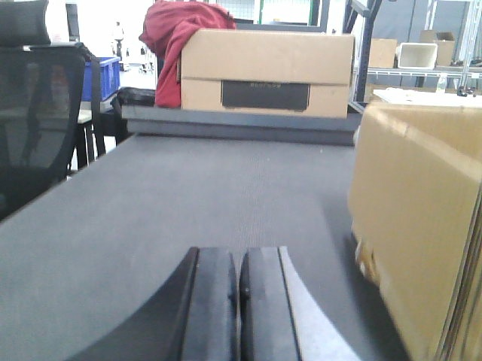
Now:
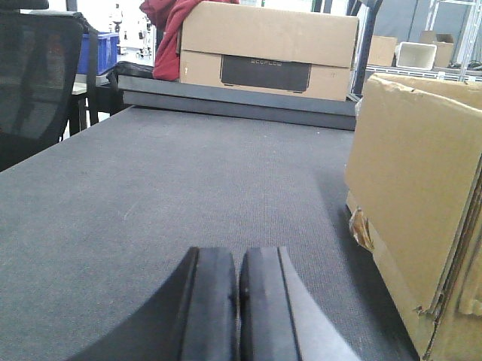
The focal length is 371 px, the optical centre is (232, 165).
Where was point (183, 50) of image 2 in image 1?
[183, 78]
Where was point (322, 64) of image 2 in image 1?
[321, 83]
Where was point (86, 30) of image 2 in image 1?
[88, 59]
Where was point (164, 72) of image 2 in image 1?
[166, 99]
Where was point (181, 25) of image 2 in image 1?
[179, 54]
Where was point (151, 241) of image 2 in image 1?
hidden
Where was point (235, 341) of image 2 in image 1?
on the gripper
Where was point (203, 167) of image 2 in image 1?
[209, 198]
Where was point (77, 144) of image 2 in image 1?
[85, 181]
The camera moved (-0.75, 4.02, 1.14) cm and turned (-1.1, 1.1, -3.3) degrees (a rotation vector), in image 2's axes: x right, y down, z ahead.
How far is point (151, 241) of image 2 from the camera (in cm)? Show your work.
Match in image 1: hidden, so can't triangulate
Estimated depth ~ 41.0 cm
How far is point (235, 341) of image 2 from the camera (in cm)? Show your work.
Match in image 1: it moves with the camera, so can't triangulate
Estimated depth ~ 7.2 cm
